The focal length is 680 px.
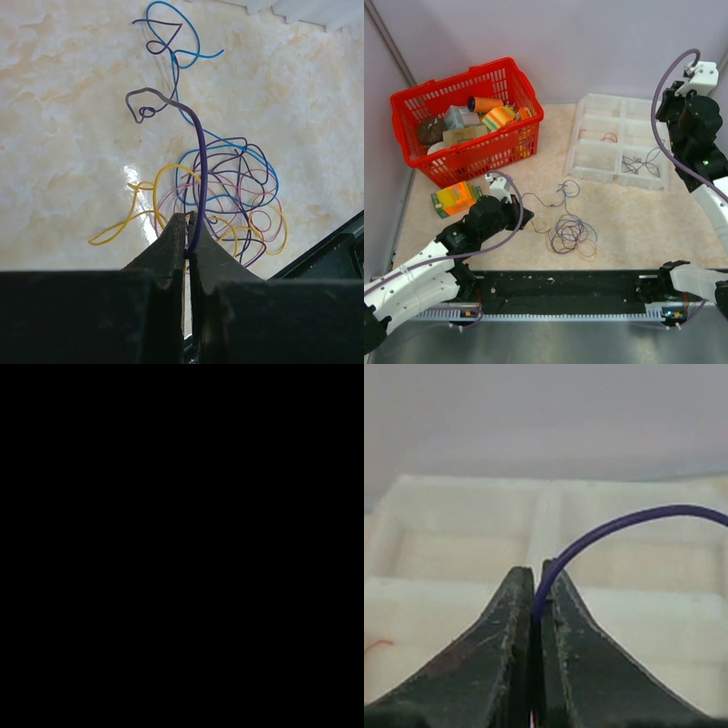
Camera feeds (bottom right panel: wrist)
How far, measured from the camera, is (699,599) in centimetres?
51.8

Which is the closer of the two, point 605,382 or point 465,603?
point 465,603

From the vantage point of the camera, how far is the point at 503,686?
8.6 cm

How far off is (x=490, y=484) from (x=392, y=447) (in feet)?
0.367

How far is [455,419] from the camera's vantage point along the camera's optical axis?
0.623 metres

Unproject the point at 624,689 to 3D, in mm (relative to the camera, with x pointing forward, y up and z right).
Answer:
(84, -17, 10)

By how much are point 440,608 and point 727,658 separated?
0.770 ft

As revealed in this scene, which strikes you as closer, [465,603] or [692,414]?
[465,603]

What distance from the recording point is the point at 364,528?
0.690 metres

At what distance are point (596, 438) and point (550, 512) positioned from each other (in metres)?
0.114

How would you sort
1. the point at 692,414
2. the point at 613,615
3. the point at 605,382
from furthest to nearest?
the point at 692,414 > the point at 605,382 > the point at 613,615

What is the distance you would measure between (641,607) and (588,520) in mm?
119

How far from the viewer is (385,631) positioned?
0.591m

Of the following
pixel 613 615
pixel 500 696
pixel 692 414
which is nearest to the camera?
pixel 500 696

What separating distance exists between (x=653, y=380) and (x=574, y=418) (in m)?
0.082

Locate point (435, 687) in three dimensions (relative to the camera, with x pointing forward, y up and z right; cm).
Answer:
(8.5, -1.7, -1.4)

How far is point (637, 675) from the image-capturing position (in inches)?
3.55

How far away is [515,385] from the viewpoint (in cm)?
59.6

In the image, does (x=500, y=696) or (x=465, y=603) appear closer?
(x=500, y=696)

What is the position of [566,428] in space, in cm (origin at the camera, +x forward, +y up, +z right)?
(64.1, 11.3, 1.9)

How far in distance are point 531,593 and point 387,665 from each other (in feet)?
1.620

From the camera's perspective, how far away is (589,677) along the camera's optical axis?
0.289 ft

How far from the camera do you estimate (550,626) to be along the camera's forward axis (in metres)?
0.108
